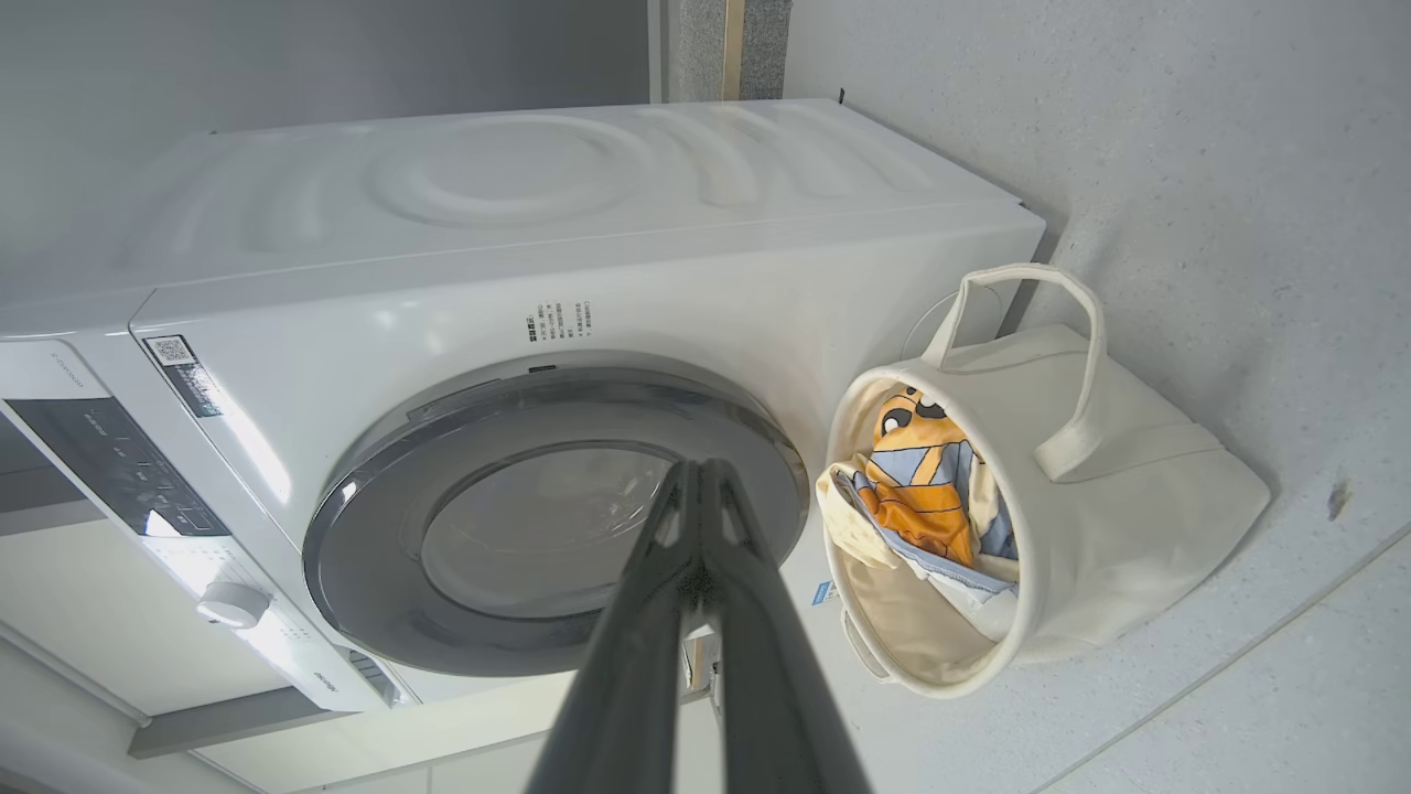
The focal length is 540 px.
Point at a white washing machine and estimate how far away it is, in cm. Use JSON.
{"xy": [379, 349], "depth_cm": 41.6}
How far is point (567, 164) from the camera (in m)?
0.569
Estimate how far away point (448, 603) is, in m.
0.635
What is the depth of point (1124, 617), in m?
0.435
